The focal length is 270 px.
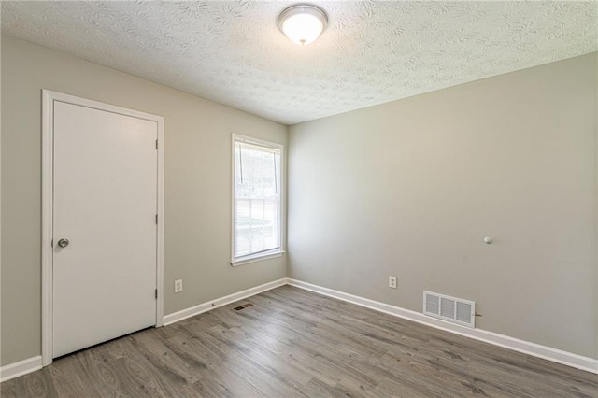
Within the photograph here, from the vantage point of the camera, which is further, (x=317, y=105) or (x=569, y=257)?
(x=317, y=105)

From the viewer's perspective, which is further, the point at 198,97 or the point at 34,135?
the point at 198,97

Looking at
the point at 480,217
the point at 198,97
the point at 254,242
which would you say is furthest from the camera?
the point at 254,242

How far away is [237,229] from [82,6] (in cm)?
253

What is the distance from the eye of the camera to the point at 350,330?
2.71 metres

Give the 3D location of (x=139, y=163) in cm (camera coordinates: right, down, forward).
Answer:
(-154, -35, 258)

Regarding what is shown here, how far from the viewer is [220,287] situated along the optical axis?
3295 millimetres

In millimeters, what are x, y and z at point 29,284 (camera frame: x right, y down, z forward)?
(-2041, 647, 2018)

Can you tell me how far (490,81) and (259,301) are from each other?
348cm

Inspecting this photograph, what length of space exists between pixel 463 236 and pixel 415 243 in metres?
0.48

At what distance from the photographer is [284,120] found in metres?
3.96

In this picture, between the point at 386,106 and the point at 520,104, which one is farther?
the point at 386,106

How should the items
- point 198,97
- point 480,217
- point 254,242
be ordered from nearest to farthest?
point 480,217 < point 198,97 < point 254,242

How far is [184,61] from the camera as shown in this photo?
7.43 feet

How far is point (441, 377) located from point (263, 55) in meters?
2.84

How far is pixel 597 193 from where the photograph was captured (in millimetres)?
2062

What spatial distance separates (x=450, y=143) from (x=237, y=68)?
2.21 m

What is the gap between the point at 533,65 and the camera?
2289 millimetres

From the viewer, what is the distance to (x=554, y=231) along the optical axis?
223 centimetres

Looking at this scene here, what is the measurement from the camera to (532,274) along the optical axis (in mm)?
2320

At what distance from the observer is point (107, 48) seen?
2078 mm

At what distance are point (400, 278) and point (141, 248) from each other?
2.78m

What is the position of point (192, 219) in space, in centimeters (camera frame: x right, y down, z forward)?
(-120, 23, 303)
